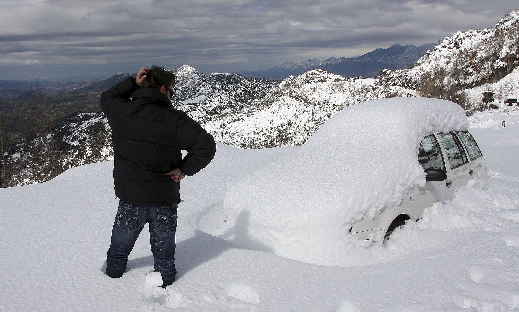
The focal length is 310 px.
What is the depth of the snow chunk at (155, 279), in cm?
244.7
